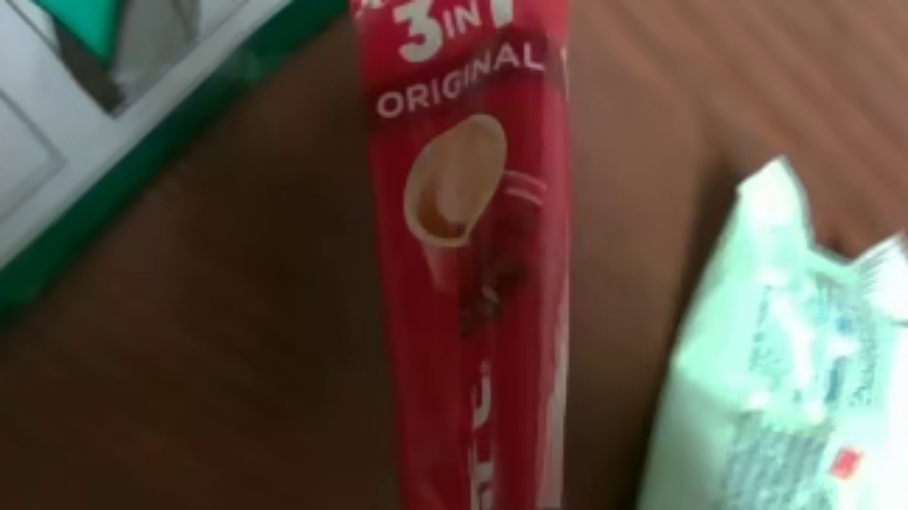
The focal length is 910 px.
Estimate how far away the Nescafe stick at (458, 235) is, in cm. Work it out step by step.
True span ≈ 2.2 cm
Opposite edges: (379, 235), (567, 235)
Apparent span = 567 − 379 = 188 px
Distance from the camera = focal length × true span ÷ apparent span = 910 × 2.2 ÷ 188 = 10.6 cm
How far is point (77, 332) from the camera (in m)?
0.126
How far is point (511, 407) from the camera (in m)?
0.096
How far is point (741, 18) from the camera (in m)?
0.208
